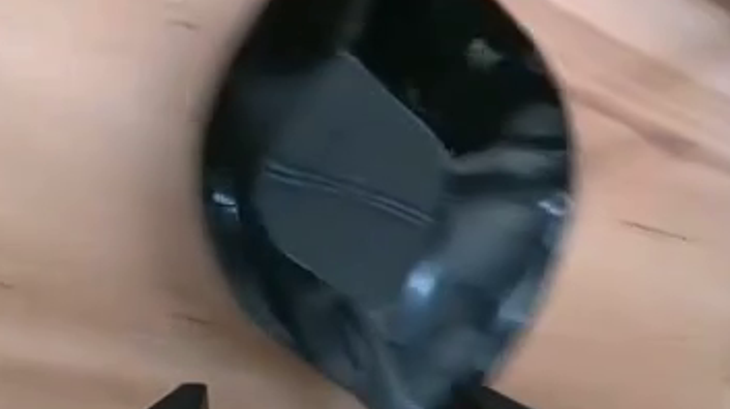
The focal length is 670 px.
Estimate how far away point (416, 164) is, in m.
0.144
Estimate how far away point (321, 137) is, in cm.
14.1
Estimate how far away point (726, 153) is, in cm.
20.3
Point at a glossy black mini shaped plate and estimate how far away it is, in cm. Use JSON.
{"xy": [385, 191], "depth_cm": 14.3}
